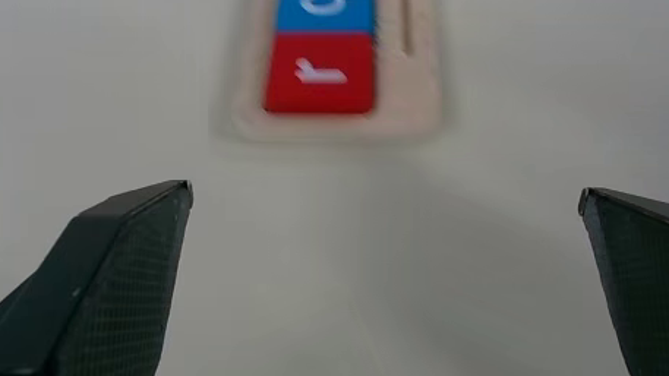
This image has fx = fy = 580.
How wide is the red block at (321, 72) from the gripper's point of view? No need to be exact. ~3 cm
